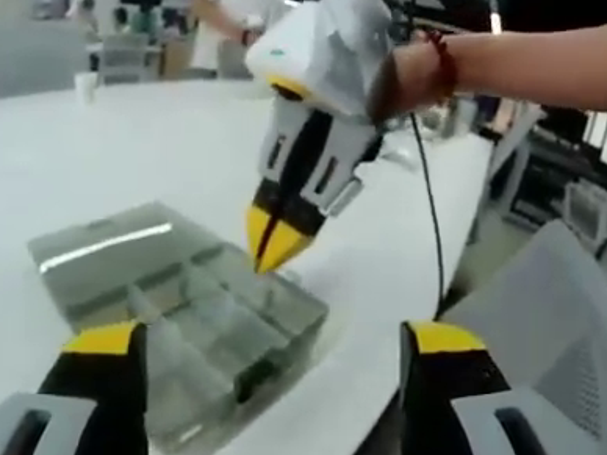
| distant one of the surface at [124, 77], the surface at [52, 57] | The surface at [124, 77]. |
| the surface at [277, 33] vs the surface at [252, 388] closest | The surface at [277, 33]. |
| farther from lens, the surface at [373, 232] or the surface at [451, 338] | The surface at [373, 232]. |
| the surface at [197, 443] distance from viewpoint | 0.180 m. |
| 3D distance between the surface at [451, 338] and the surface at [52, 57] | 1.400 m. |
